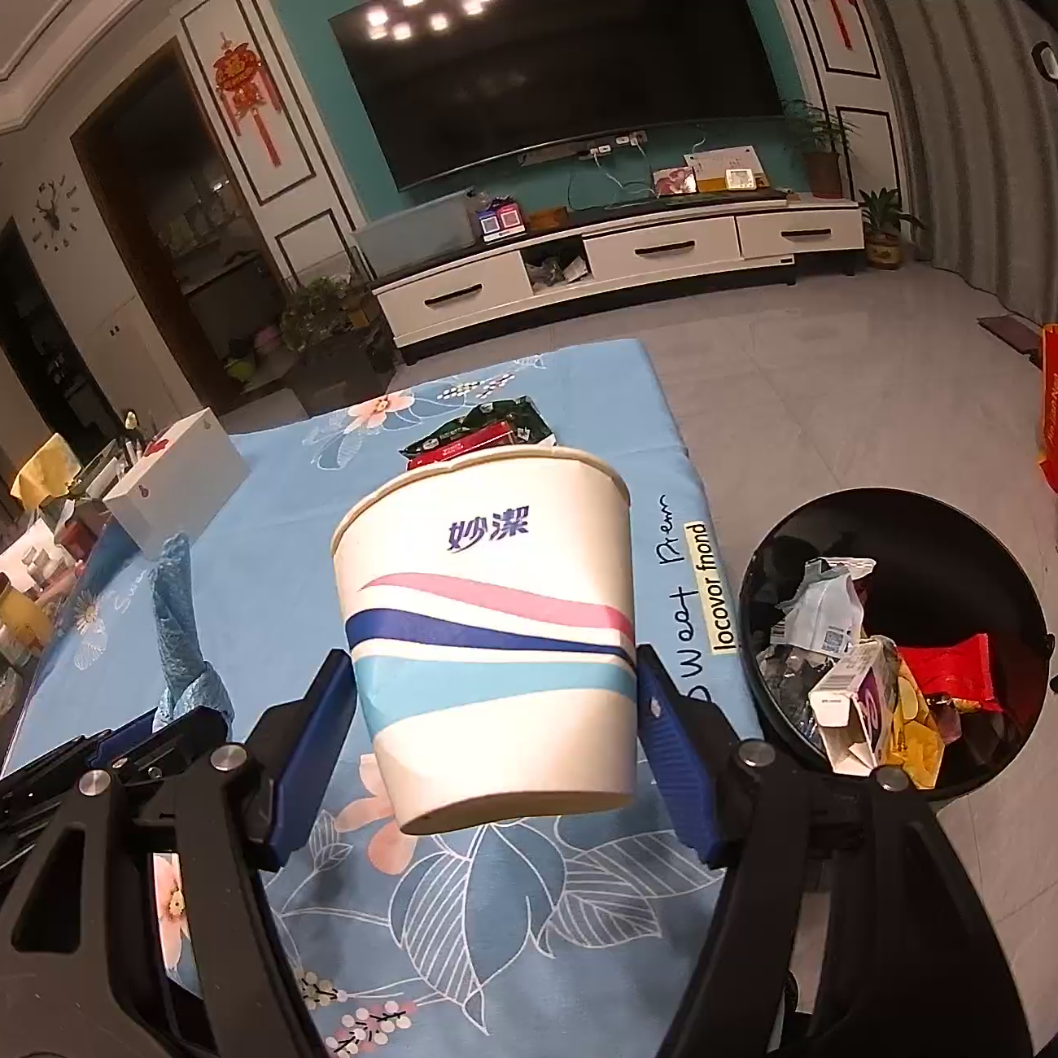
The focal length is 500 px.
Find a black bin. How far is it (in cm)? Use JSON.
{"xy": [925, 553], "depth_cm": 26.8}
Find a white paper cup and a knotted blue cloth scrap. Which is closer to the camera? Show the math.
White paper cup: at (483, 574), depth ≈ 10.8 cm
Knotted blue cloth scrap: at (193, 681), depth ≈ 16.8 cm
Comparison: 10.8 < 16.8
Answer: white paper cup
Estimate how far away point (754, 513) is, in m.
0.868
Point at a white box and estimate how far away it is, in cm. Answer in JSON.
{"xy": [179, 487], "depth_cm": 55.2}
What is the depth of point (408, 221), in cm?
167.1
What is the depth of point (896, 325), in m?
1.175
